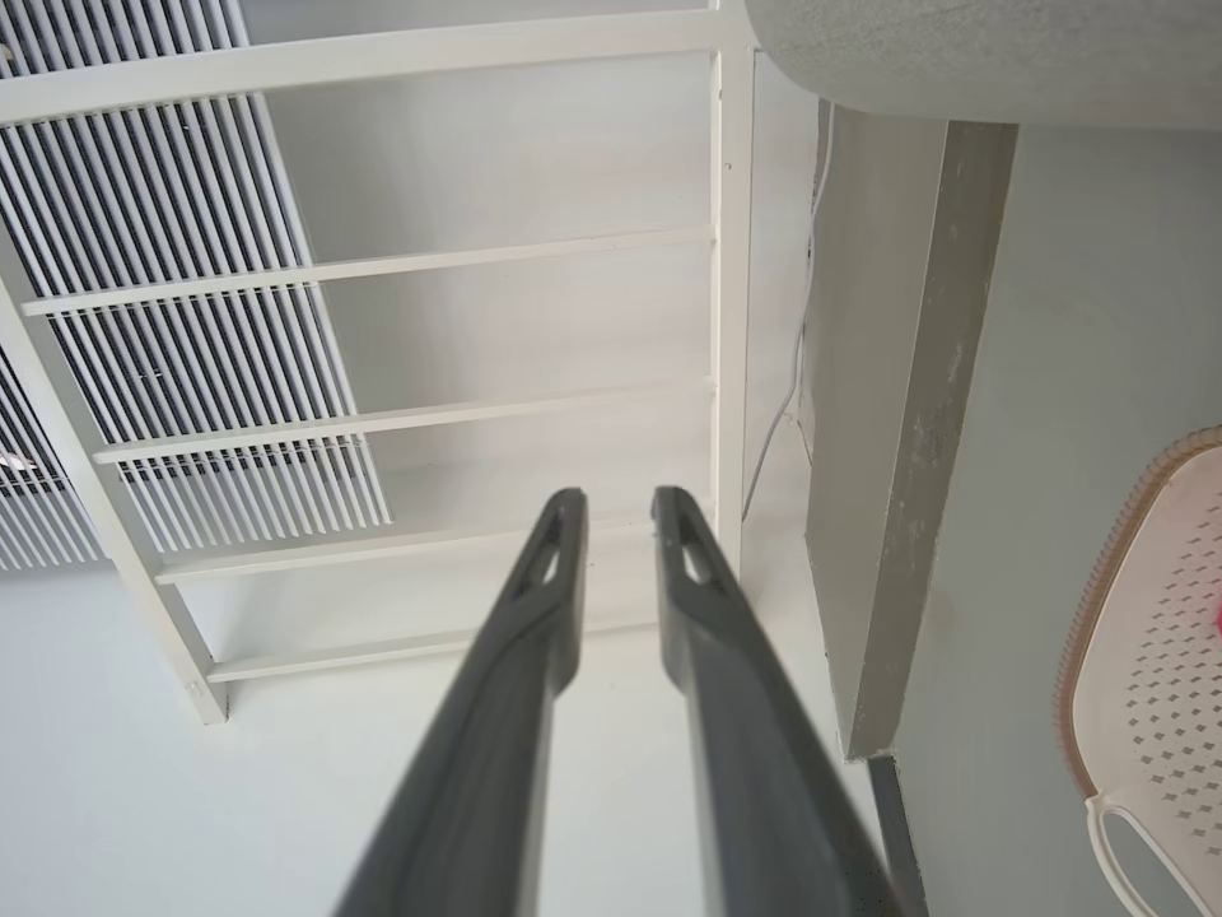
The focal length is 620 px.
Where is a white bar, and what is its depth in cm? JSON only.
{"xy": [699, 233], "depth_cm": 72.9}
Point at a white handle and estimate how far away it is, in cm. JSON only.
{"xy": [1101, 806], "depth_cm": 39.3}
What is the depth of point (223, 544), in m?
0.912
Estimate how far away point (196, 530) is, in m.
0.894
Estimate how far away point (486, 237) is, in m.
0.941
